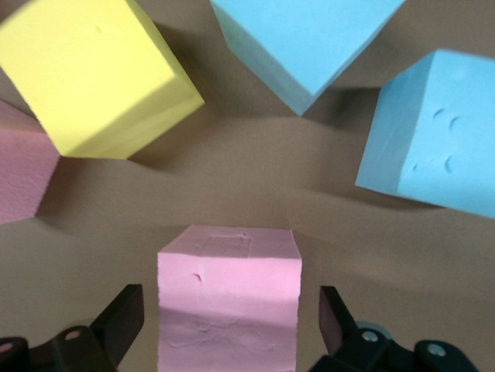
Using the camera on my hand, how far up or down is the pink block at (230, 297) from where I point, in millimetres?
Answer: 18 mm up
